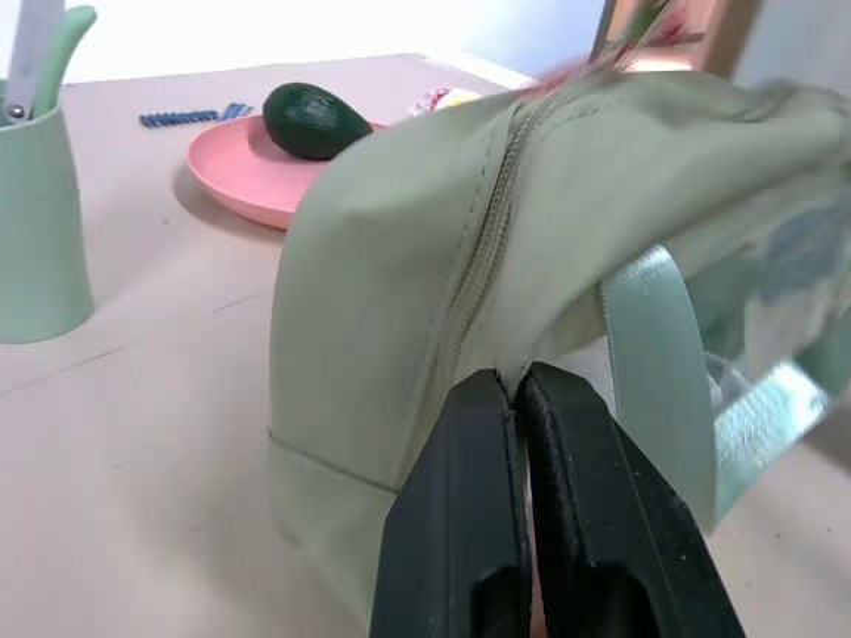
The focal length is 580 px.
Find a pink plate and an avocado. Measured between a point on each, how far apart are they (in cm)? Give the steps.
Pink plate: at (263, 179), depth ≈ 44.3 cm
Avocado: at (316, 120), depth ≈ 45.7 cm
Gap in the image plane ≈ 6.3 cm
Depth gap = 45.7 − 44.3 = 1.4 cm
Straight-line distance = √(gap in the image plane² + depth gap²) = √(6.3² + 1.4²) = 6.5 cm
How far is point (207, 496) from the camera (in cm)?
22.8
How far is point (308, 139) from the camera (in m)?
0.46
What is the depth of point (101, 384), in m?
0.27
